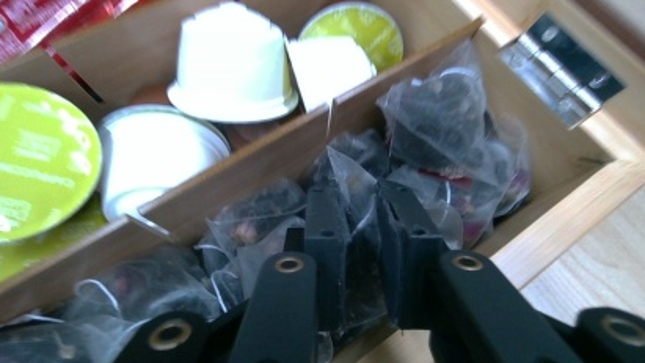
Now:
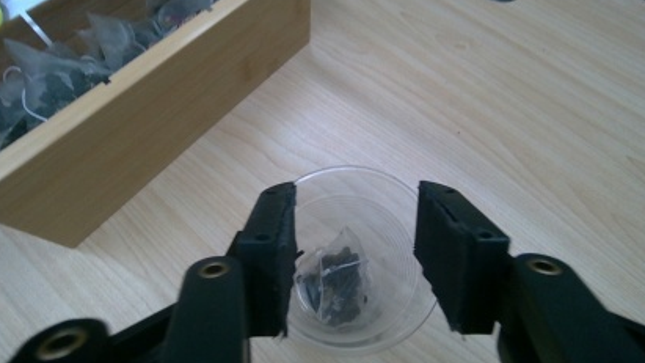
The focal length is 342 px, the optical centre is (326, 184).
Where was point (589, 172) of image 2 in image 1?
out of view
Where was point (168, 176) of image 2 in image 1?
out of view
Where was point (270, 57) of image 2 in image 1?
hidden
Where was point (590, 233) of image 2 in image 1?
out of view
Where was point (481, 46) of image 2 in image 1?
out of view
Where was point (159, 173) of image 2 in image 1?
out of view
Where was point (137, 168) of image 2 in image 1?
out of view
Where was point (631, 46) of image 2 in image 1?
out of view
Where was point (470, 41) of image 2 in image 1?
out of view
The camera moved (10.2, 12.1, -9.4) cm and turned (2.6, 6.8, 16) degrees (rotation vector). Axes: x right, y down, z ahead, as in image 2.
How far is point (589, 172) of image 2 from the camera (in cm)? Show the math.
In image 1: out of view, so can't triangulate
Depth ≈ 25.5 cm
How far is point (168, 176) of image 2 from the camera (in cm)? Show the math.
In image 1: out of view, so can't triangulate
Depth ≈ 23.1 cm
